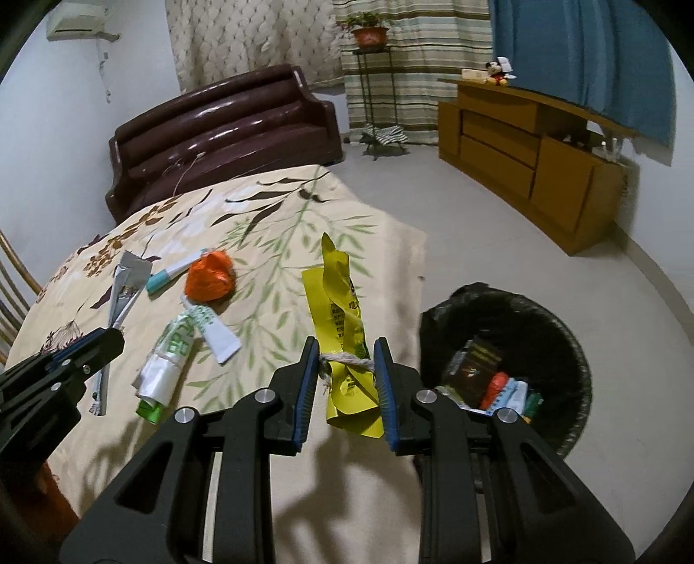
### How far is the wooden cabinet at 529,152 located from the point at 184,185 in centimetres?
About 208.7 cm

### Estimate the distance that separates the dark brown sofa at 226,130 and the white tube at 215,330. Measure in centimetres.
About 229.3 cm

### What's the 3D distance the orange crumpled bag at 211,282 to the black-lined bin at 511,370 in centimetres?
About 38.0 cm

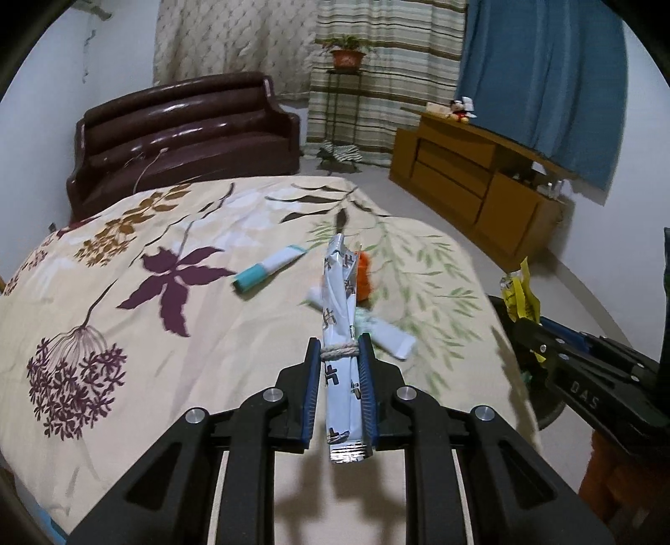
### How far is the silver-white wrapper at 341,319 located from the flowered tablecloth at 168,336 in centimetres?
About 15.5 cm

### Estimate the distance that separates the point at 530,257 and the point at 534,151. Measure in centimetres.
About 70.9 cm

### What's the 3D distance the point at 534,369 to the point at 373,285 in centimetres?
About 38.0 cm

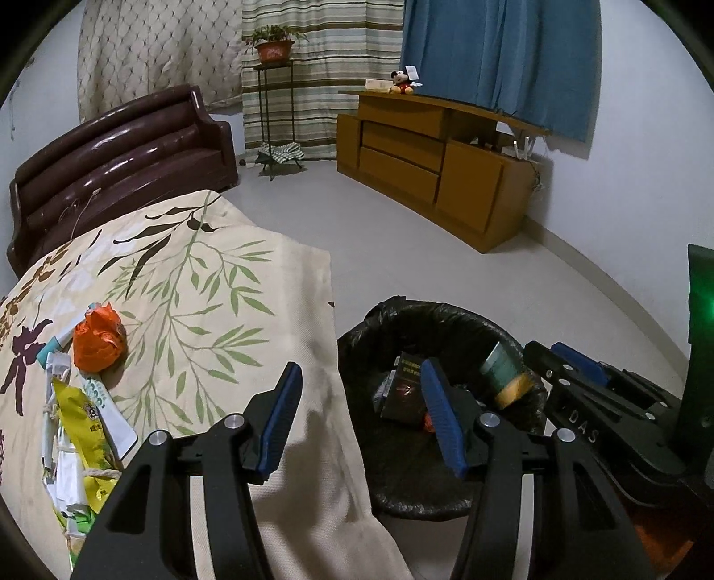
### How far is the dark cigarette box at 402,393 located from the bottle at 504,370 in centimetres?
About 12.9 cm

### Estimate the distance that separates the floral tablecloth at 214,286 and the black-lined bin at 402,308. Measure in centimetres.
About 21.6 cm

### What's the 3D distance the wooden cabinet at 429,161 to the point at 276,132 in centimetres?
About 139.5 cm

